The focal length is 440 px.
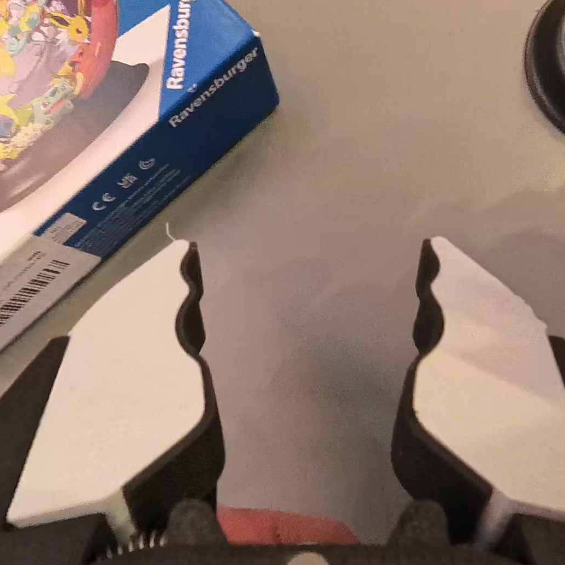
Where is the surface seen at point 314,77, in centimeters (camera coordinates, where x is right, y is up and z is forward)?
(1.6, 9.7, 20.6)

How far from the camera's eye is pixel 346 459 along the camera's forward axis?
0.593 ft

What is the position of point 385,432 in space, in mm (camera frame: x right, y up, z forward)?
(43, -62, 179)

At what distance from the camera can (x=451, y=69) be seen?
196 millimetres

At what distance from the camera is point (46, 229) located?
0.166 m

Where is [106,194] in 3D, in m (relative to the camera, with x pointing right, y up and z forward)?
(-0.066, 0.034, 0.173)

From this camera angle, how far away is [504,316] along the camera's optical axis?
90 millimetres

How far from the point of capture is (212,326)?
198 mm

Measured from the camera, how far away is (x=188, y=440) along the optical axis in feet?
0.230

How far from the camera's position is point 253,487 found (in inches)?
7.30

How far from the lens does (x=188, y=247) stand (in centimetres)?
11.9

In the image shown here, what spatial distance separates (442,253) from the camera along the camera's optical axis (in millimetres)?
112
